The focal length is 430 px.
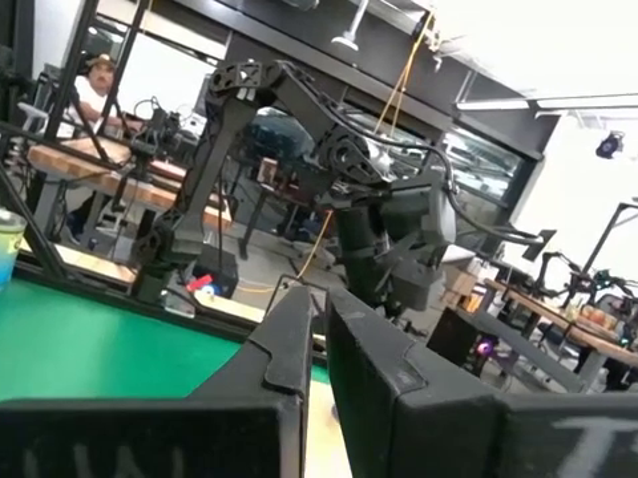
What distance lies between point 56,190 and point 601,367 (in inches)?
130.25

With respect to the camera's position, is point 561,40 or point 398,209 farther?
point 561,40

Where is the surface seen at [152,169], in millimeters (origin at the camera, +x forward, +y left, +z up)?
(1803, 716, 299)

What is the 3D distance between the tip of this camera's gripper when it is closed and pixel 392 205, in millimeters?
378

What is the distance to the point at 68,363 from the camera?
0.498m

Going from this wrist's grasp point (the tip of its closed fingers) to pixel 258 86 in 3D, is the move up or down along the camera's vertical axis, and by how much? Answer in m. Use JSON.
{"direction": "up", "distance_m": 0.232}

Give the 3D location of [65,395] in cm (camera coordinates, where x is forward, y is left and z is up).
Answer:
(44.8, 27.4, -16.9)

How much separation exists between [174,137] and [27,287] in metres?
1.314

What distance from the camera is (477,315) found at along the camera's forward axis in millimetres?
3822

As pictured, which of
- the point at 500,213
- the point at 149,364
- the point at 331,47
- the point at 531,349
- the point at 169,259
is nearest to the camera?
the point at 149,364

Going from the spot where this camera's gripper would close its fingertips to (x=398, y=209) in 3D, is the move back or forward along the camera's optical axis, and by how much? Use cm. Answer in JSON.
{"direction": "forward", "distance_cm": 36.3}

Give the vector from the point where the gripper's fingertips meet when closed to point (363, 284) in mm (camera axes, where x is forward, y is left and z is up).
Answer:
(399, -48, -36)

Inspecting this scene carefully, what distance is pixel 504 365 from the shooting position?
374.8cm

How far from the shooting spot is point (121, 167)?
1.663 metres

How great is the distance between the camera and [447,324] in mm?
3763

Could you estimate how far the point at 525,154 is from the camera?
4.951 m

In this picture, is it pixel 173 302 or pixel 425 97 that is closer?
pixel 173 302

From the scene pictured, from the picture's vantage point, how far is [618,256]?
3.803 metres

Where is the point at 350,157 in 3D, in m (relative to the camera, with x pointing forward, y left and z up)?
(0.503, -0.035, 0.095)

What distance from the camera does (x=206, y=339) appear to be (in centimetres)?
70.6

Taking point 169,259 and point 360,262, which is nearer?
point 360,262

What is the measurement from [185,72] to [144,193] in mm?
3135

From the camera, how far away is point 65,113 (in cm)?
198.4

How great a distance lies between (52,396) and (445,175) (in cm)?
48.5

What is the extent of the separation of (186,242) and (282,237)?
3829mm

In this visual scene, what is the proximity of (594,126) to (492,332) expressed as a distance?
8.880ft

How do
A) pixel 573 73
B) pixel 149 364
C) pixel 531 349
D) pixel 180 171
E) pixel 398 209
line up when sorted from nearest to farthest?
pixel 398 209 → pixel 149 364 → pixel 180 171 → pixel 531 349 → pixel 573 73
